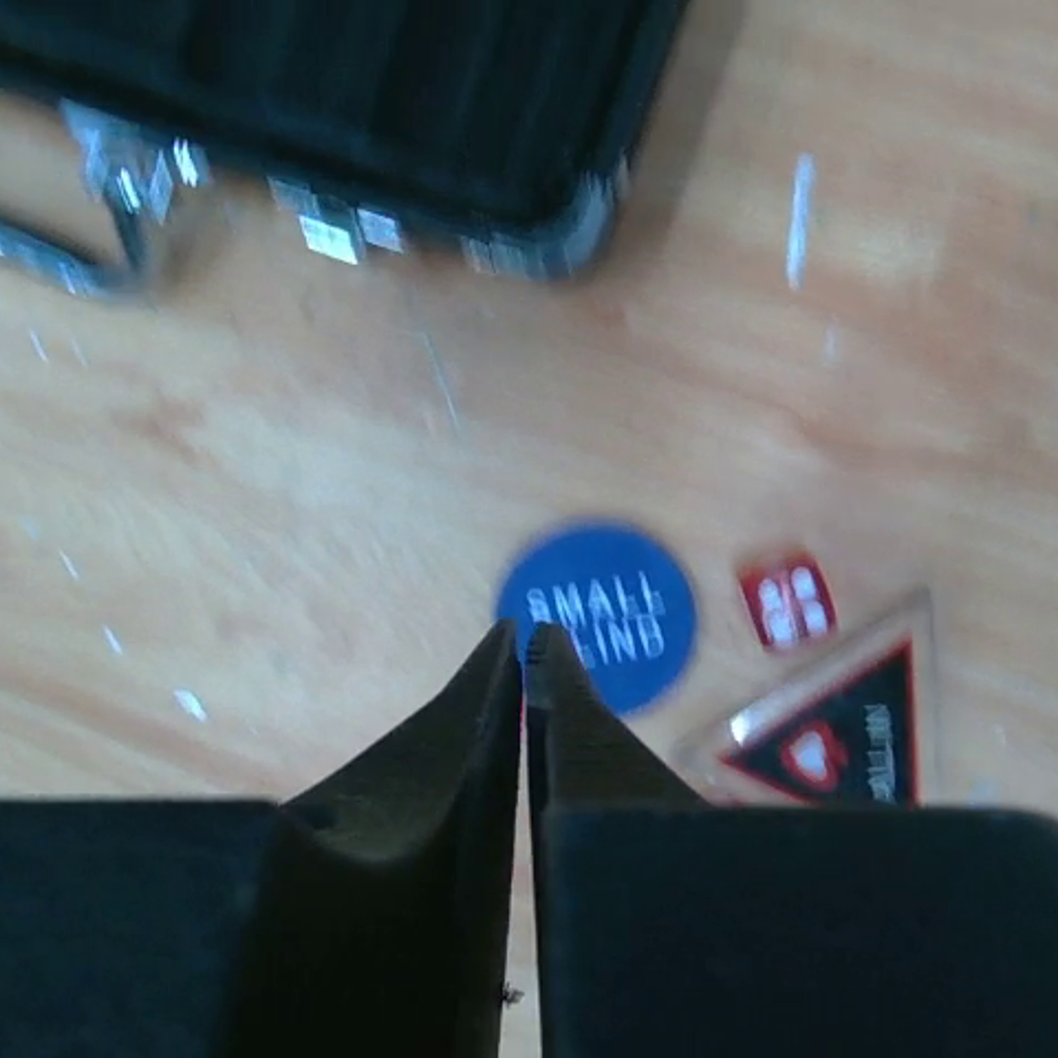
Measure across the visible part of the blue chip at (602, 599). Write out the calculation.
True size ~ 4.5 cm
Edges: (534, 542), (683, 666)
Apparent size = sqrt((683 - 534)**2 + (666 - 542)**2) = 194 px
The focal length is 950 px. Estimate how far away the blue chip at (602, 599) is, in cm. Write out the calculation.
Depth = focal length * true size / apparent size = 950 * 4.5 / 194 = 22.0 cm
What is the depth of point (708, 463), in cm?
22.1
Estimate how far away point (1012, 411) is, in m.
0.213
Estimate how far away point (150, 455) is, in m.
0.233
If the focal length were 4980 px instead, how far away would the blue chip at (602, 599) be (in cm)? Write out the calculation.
Depth = focal length * true size / apparent size = 4980 * 4.5 / 194 = 115.5 cm
